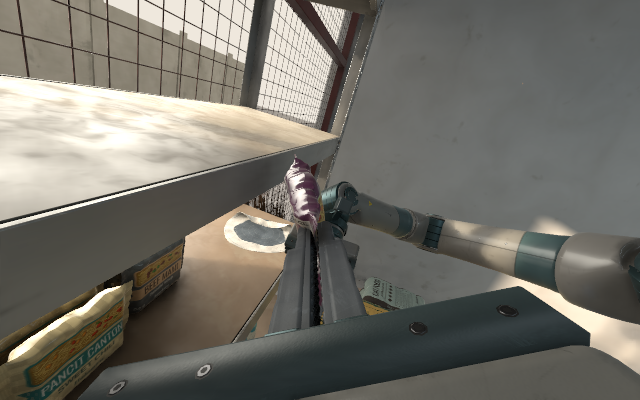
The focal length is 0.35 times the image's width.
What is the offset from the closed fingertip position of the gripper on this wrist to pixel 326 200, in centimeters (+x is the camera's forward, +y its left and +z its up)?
(28.7, -1.6, 3.0)

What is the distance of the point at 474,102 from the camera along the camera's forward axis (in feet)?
5.73

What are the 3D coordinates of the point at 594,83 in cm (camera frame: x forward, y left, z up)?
(155.7, -176.5, 74.9)

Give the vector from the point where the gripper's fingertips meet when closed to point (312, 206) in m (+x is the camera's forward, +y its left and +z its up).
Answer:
(-0.034, 0.003, 0.026)

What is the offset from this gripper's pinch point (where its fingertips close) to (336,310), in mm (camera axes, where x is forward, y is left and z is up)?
(-113, -9, -11)

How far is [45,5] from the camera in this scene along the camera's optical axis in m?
5.27

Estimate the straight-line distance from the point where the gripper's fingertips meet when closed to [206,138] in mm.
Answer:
165

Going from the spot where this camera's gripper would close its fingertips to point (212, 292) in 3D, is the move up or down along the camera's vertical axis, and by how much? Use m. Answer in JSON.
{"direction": "down", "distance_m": 0.148}

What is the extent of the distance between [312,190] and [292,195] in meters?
0.02

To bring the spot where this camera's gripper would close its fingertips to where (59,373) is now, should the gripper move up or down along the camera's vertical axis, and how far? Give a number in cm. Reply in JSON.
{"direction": "down", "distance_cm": 15.4}

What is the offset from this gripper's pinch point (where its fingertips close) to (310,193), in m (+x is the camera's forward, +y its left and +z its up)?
(-0.018, 0.005, 0.036)

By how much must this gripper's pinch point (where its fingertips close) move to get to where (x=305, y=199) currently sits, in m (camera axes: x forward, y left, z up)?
(-0.027, 0.008, 0.031)

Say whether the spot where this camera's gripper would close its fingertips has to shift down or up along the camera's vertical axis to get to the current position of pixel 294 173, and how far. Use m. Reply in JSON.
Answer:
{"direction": "up", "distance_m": 0.056}

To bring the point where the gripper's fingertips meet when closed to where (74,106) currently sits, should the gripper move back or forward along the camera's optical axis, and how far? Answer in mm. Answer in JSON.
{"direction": "forward", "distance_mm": 29}

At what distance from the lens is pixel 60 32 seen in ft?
18.49

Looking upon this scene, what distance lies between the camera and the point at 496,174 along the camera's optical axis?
6.047ft

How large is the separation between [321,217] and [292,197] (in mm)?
34

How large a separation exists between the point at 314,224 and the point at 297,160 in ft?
0.37

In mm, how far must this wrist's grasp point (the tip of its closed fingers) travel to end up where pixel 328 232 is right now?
33

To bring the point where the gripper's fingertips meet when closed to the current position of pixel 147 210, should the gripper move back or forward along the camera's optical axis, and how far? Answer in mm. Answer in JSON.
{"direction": "back", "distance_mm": 73}
